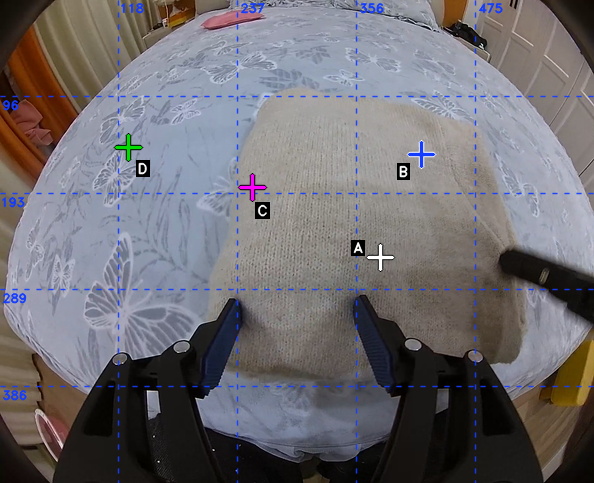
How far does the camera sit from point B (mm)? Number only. 155
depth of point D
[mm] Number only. 257
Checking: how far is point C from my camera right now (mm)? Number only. 144
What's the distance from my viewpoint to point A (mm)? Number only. 118
